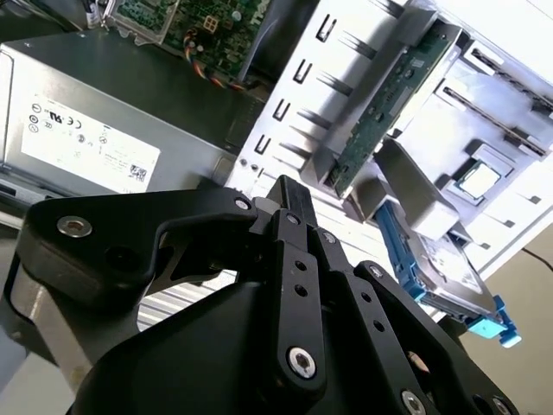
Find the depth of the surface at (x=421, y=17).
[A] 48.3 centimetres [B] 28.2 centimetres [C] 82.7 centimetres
B
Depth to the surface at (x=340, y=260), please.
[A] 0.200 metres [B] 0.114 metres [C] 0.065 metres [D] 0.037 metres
B
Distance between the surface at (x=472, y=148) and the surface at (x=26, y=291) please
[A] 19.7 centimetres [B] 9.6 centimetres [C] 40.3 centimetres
C
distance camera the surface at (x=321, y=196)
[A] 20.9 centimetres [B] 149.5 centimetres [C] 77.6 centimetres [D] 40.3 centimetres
D
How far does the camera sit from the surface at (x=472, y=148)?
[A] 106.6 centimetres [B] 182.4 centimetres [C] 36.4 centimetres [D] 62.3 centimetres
C
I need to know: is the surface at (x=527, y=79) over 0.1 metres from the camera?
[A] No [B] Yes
B
